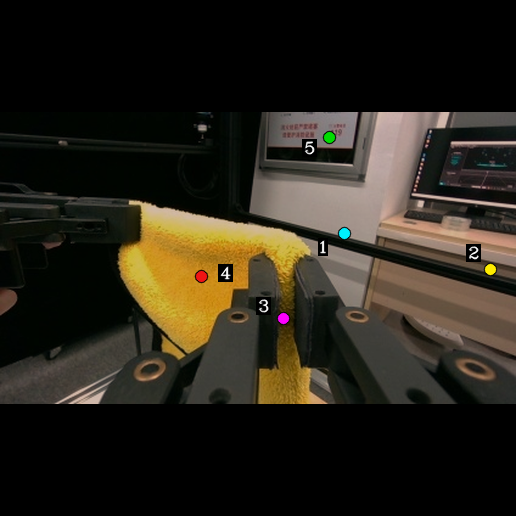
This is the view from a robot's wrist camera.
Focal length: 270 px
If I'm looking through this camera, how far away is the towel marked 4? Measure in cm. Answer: Along the camera's viewing axis, the towel marked 4 is 14.8 cm out.
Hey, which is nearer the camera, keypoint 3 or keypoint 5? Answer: Comparing how far keypoint 3 and keypoint 5 are from the camera, the nearer is keypoint 3.
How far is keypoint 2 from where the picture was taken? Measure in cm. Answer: The scene depth at keypoint 2 is 96.8 cm.
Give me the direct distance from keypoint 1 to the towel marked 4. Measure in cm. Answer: In the real scene, keypoint 1 and the towel marked 4 are separated by 127.3 cm, point to point.
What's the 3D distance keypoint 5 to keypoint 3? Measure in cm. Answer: The 3D distance between keypoint 5 and keypoint 3 comes to 132.8 cm.
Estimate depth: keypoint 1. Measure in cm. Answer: The estimated depth of keypoint 1 from the camera is 132.3 cm.
